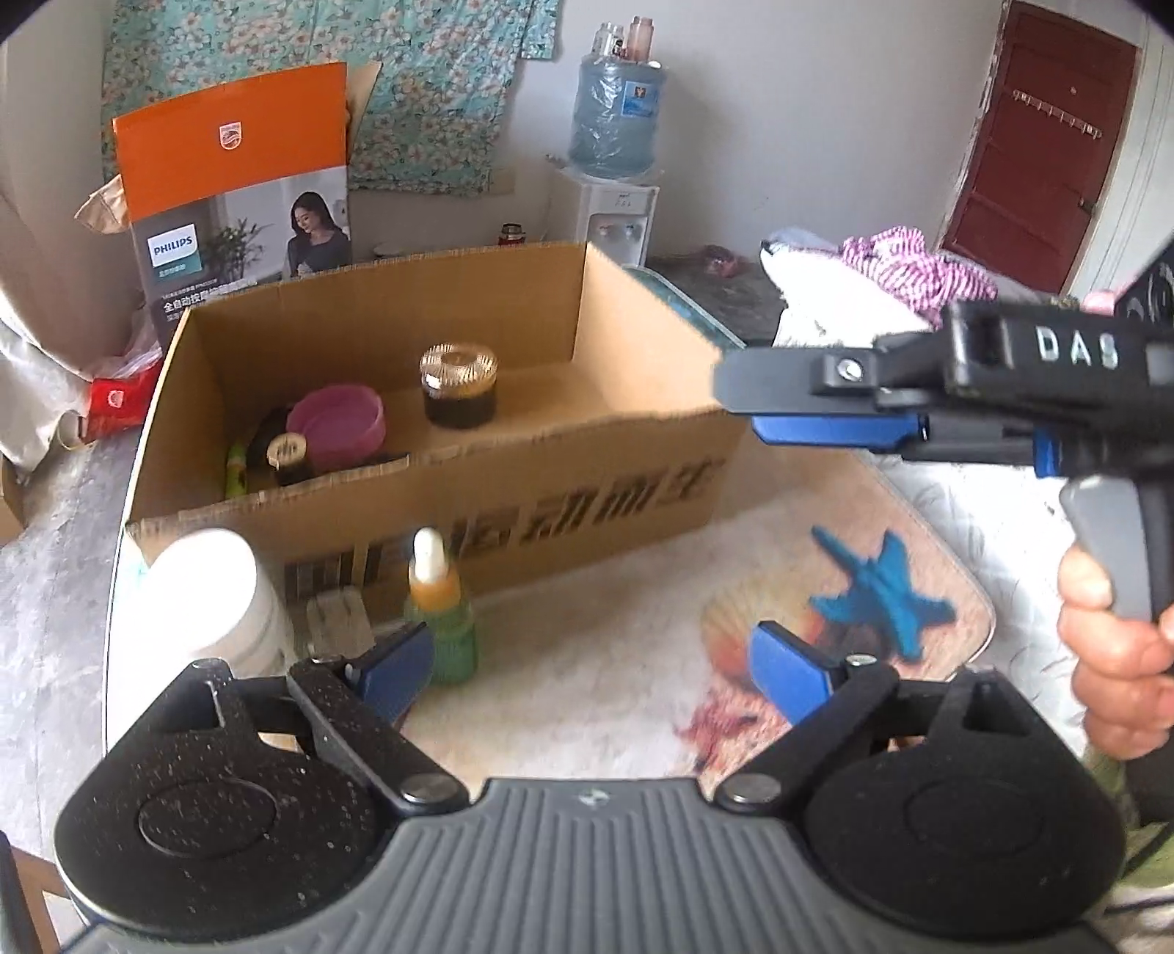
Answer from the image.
> Compared to the pink bowl at (340, 419), is the cardboard box at (605, 448) more to the left or to the right in this photo?
right
> Does the gold patterned lid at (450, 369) have a width below 3 centimetres?
Nope.
> To reach the cardboard box at (605, 448), which is stationary, would the gold patterned lid move closer to the camera or farther from the camera?
closer
